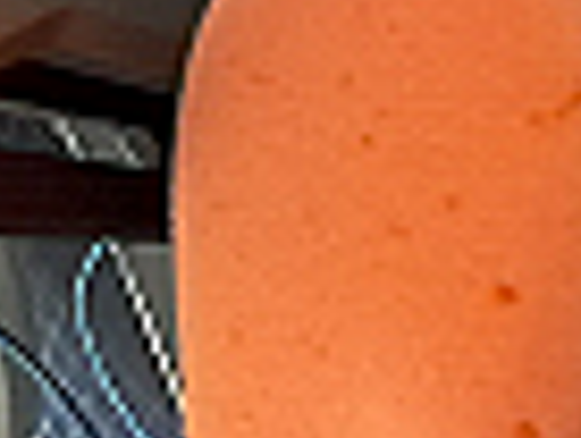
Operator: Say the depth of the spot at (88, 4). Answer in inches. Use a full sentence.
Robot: The z-distance from the camera to the spot at (88, 4) is 6.9 inches.
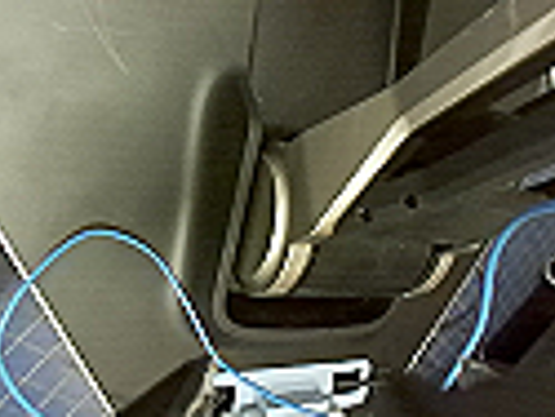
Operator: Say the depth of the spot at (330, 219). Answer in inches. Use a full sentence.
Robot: The z-distance from the camera to the spot at (330, 219) is 9.9 inches.
